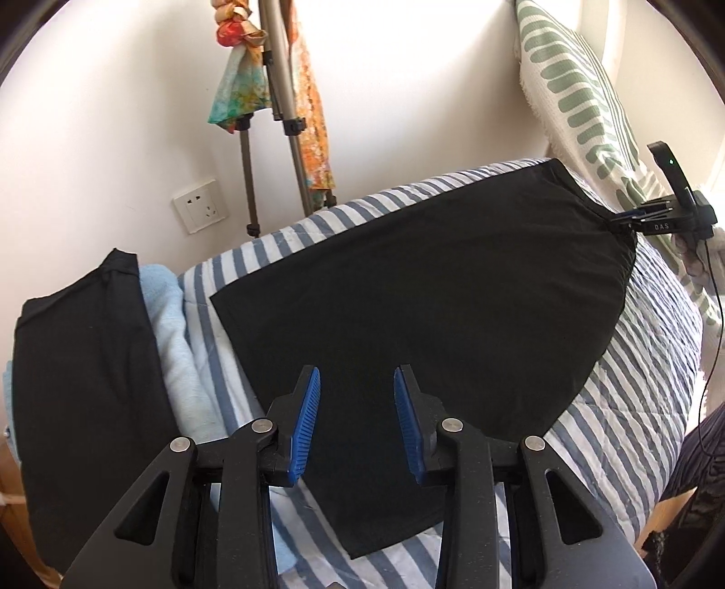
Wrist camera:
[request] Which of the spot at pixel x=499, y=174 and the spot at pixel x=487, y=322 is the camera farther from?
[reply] The spot at pixel x=499, y=174 is farther.
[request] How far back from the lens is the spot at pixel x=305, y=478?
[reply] I'd say 13.4 cm.
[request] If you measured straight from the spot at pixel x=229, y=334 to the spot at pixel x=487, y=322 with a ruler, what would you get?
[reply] Somewhere around 18.8 cm.
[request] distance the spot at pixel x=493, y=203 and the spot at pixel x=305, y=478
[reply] Just about 30.4 cm.
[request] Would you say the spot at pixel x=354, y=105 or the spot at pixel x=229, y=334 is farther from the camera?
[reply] The spot at pixel x=354, y=105, I'd say.
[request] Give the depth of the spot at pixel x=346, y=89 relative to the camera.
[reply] Close to 39.5 cm.
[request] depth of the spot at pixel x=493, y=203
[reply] 26.5 cm.
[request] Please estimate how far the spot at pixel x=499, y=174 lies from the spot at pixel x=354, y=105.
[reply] Looks like 29.5 cm.
